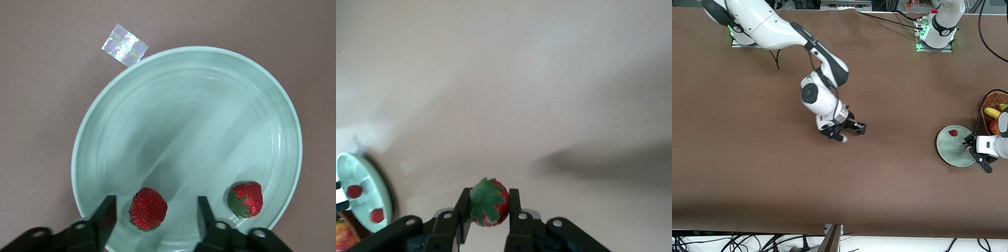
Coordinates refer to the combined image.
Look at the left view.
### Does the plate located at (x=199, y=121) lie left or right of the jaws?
Right

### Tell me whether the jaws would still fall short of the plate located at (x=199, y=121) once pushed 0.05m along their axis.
No

